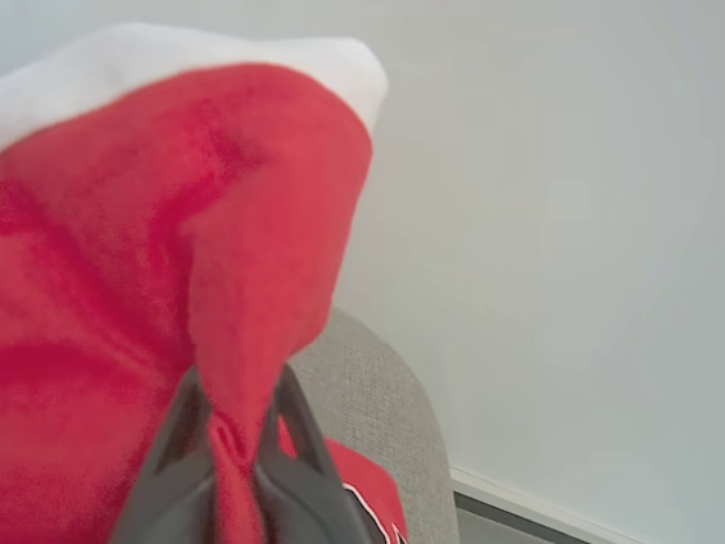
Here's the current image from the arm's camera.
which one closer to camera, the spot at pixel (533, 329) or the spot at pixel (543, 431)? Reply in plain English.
Of the spot at pixel (533, 329) and the spot at pixel (543, 431), the shallower in depth is the spot at pixel (533, 329).
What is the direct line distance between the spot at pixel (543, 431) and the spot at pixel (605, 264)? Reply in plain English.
The straight-line distance between the spot at pixel (543, 431) and the spot at pixel (605, 264) is 21.0 cm.
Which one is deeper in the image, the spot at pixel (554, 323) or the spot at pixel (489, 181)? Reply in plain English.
In terms of distance to the camera, between the spot at pixel (489, 181) and the spot at pixel (554, 323) the larger belongs to the spot at pixel (554, 323).
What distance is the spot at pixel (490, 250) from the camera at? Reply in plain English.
The distance between the lens and the spot at pixel (490, 250) is 48.6 cm.
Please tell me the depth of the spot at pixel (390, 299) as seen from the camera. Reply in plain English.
Measured from the camera, the spot at pixel (390, 299) is 51.6 cm away.
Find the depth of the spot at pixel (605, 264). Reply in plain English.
The depth of the spot at pixel (605, 264) is 49.5 cm.
